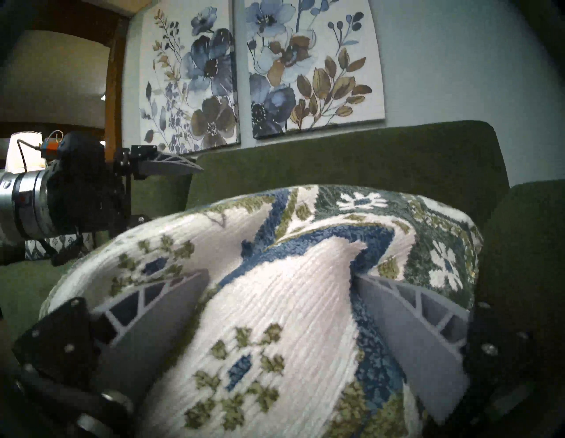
1. Is it the case that pixel (298,27) lies farther from the camera than pixel (465,74)? (Y/N)
Y.
2. Tell me the distance between the camera and pixel (185,23). (in centimetres)
About 111.8 cm.
3. What depth does the camera see pixel (85,202) at, in centimetres?
About 17.2 cm.
4. Let me know whether pixel (371,309) is farther from the camera than 4 cm. (Y/N)
Y.
5. I want to know how far pixel (174,111) is from pixel (185,23). (in centimetres)
About 58.4 cm.
